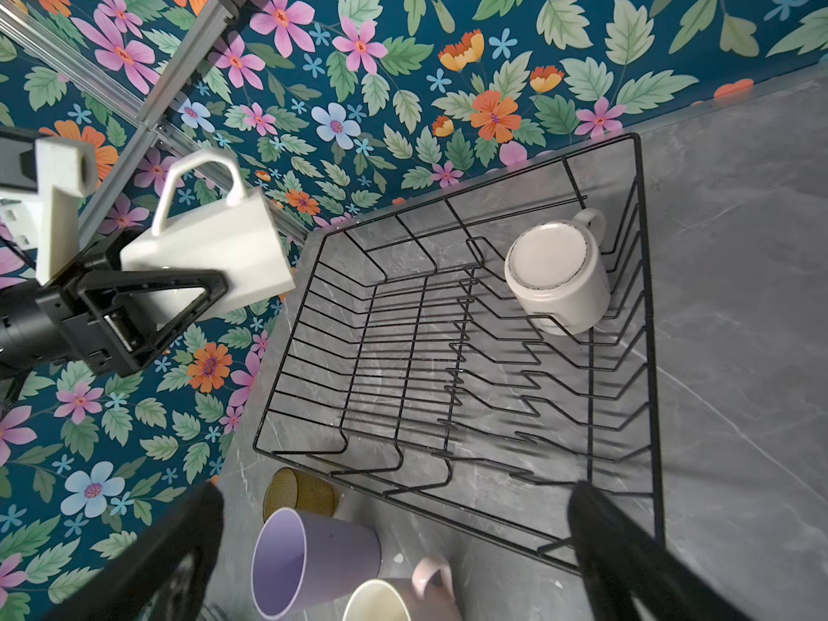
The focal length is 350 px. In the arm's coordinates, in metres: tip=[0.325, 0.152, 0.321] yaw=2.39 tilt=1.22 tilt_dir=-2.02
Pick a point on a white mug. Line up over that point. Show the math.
White mug: at (556, 270)
Spot straight below the gripper: (624, 560)
Gap right in the picture ≈ 0.038 m, ignoring height (the point only appears left of the landing spot because of the viewpoint)
Gap up in the picture ≈ 0.193 m
Picture right, in the arm's axes = (cos(yaw), sin(yaw)) = (cos(2.39), sin(2.39)) = (-0.731, 0.683)
Picture up, in the arm's axes = (-sin(yaw), cos(yaw)) = (-0.683, -0.731)
Move = gap right × picture right + gap up × picture up = 0.038 × (-0.731, 0.683) + 0.193 × (-0.683, -0.731) = (-0.160, -0.115) m
Target = tip + move = (0.325, 0.152) + (-0.160, -0.115) = (0.165, 0.037) m
Length of the move = √((-0.160)² + (-0.115)²) = 0.197 m
Lined up already (within 0.02 m)? 0.197 ≥ 0.02, so no
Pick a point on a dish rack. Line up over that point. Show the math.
Dish rack: at (448, 410)
Spot straight below the gripper: (624, 560)
Gap right in the picture ≈ -0.141 m
Gap up in the picture ≈ 0.149 m
Picture right, in the arm's axes = (cos(yaw), sin(yaw)) = (cos(2.39), sin(2.39)) = (-0.731, 0.683)
Picture up, in the arm's axes = (-sin(yaw), cos(yaw)) = (-0.683, -0.731)
Move = gap right × picture right + gap up × picture up = -0.141 × (-0.731, 0.683) + 0.149 × (-0.683, -0.731) = (0.001, -0.205) m
Target = tip + move = (0.325, 0.152) + (0.001, -0.205) = (0.326, -0.053) m
Length of the move = √(0.001² + (-0.205)²) = 0.205 m
Lined up already (within 0.02 m)? 0.205 ≥ 0.02, so no
